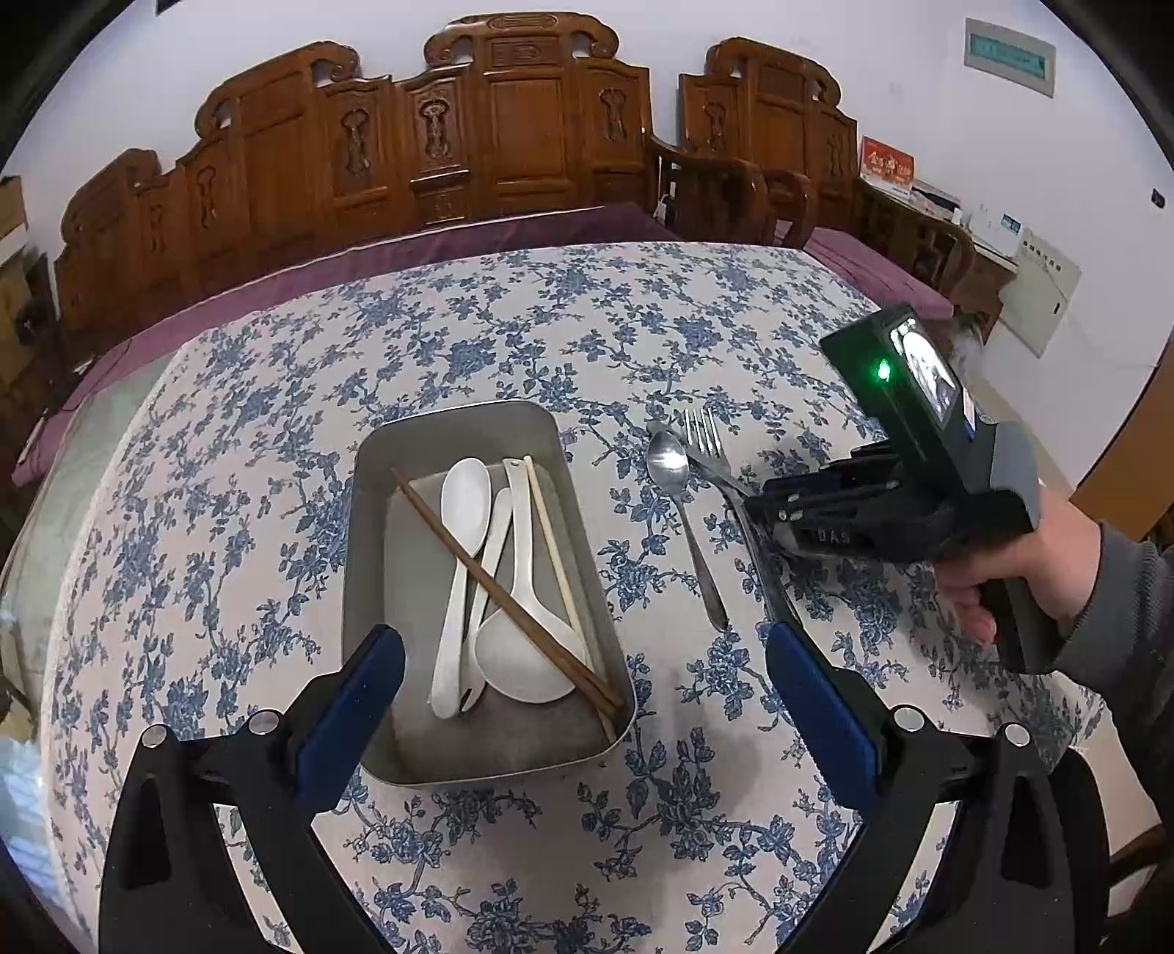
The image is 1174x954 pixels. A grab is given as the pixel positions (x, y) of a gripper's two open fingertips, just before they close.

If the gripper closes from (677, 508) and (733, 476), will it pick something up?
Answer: No

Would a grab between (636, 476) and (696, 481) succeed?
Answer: No

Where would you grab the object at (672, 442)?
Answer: [[637, 450], [695, 456]]

